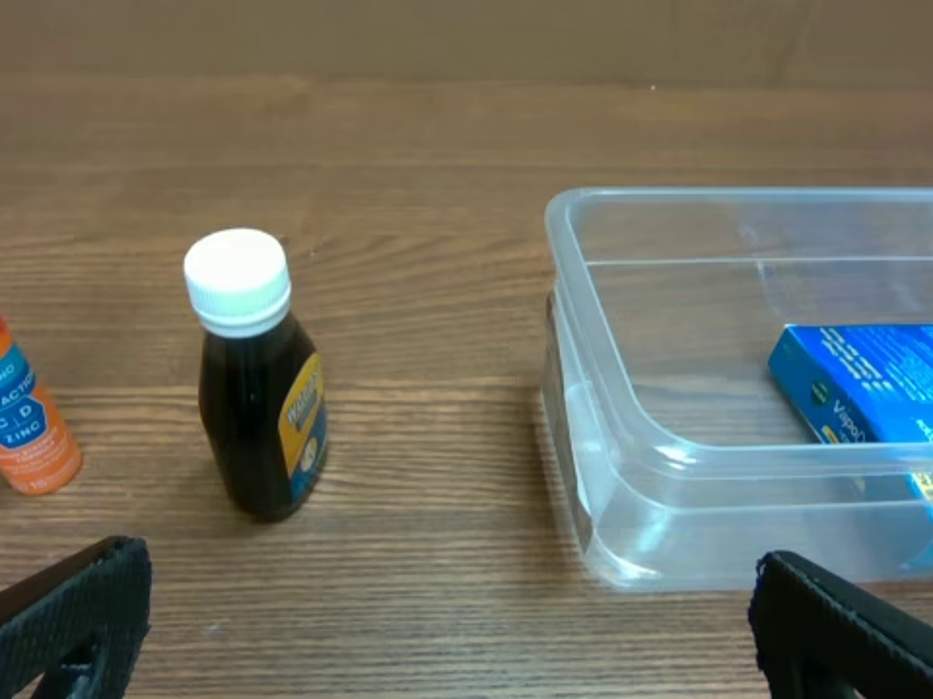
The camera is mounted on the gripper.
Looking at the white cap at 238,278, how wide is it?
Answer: About 2.8 cm.
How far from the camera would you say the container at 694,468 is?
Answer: About 16.5 cm.
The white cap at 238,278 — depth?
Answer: About 18.0 cm.
